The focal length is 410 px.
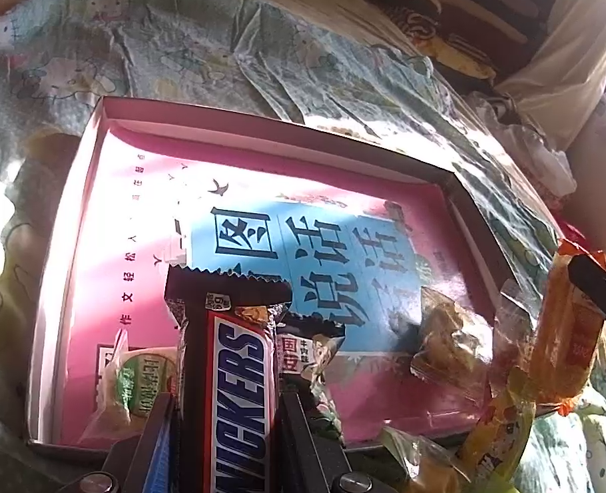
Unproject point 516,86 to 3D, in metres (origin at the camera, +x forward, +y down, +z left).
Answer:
(1.529, -0.709, -0.951)

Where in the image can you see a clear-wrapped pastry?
[445, 337]

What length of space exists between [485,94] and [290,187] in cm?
158.8

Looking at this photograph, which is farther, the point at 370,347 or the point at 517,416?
the point at 370,347

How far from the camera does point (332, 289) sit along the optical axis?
9.46 inches

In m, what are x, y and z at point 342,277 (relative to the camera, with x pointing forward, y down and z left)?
(0.250, 0.018, -0.024)

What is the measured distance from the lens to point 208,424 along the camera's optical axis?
0.097 m

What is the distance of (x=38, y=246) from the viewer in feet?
0.565

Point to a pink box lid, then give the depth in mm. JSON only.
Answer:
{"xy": [79, 270], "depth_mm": 181}

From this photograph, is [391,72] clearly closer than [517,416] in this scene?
No

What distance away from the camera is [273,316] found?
0.406 feet

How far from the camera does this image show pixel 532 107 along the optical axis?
59.22 inches

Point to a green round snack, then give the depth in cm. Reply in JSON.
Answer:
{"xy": [139, 384], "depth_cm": 13.6}

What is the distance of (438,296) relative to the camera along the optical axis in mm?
233

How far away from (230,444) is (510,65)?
6.485 ft

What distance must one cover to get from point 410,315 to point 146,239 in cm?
16.6

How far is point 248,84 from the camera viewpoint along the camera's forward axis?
0.389 metres

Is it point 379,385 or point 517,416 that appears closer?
point 517,416

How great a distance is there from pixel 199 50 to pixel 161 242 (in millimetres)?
289

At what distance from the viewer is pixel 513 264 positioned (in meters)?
0.357
